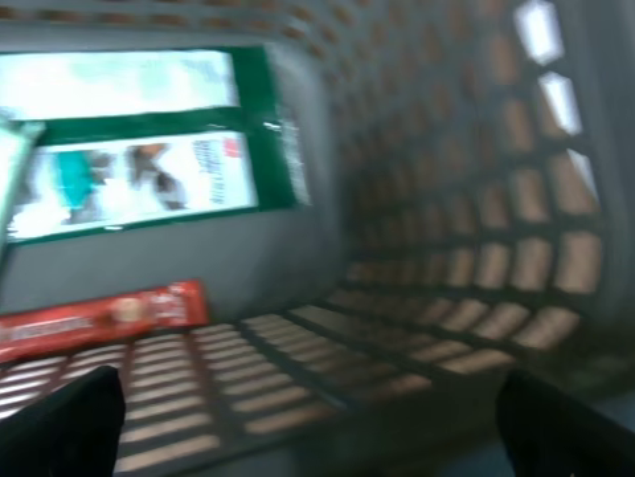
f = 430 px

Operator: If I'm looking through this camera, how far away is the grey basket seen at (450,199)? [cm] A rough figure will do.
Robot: 28
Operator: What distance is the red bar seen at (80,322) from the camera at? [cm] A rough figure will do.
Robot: 29
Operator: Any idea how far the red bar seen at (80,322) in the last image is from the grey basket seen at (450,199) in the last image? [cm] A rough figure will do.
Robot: 26
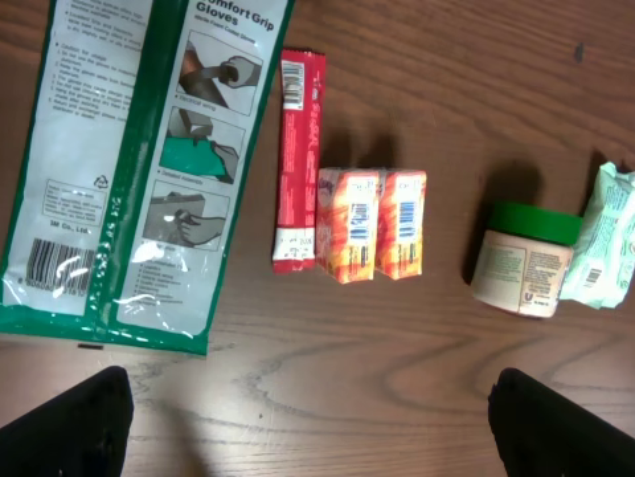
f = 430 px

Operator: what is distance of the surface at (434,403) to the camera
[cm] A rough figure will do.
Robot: 40
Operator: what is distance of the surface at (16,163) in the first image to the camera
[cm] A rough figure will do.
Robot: 28
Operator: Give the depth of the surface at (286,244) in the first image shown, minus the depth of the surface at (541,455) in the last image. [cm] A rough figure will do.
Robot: 27
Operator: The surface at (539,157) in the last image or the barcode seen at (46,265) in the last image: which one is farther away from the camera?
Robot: surface at (539,157) in the last image
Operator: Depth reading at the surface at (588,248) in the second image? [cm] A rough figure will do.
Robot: 40
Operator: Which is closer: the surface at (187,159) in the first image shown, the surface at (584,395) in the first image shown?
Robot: surface at (584,395) in the first image shown
